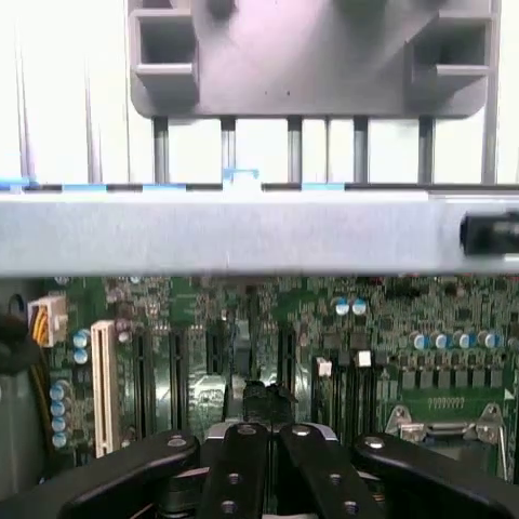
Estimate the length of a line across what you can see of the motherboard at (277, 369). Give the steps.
True size ~ 27.5 cm
Opposite edges: (48, 362), (518, 378)
Size in pixels = sqrt((518 - 48)**2 + (378 - 362)**2) = 470 px
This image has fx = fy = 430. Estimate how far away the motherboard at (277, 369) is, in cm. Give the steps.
Distance = focal length * true size / size in pixels = 430 * 27.5 / 470 = 25.2 cm
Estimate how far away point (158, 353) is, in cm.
24.3
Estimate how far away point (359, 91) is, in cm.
25.0
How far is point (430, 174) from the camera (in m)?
0.26
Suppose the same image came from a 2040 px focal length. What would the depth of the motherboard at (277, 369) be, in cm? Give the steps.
Distance = focal length * true size / size in pixels = 2040 * 27.5 / 470 = 119.4 cm
